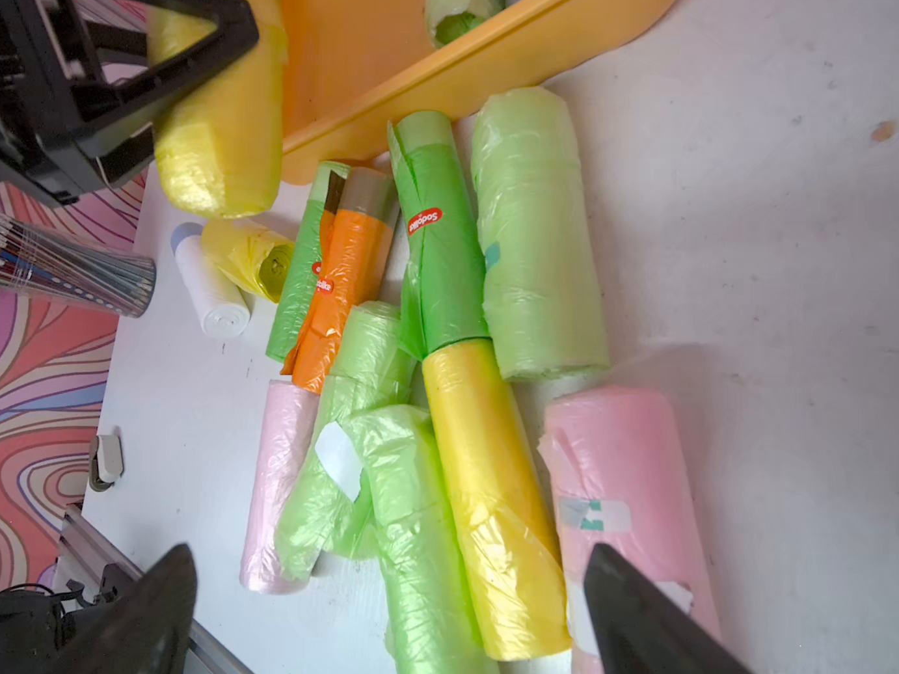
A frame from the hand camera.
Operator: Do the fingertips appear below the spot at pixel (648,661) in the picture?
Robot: No.
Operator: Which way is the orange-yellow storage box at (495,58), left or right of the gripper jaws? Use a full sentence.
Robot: With respect to the fingers, the orange-yellow storage box at (495,58) is located on the right.
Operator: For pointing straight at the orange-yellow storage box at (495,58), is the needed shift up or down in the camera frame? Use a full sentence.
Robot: For the fingers to point right at the orange-yellow storage box at (495,58), the wrist-cam view says move up.
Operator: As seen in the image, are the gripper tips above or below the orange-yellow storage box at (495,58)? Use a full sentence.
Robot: In the image, the gripper tips are below the orange-yellow storage box at (495,58).
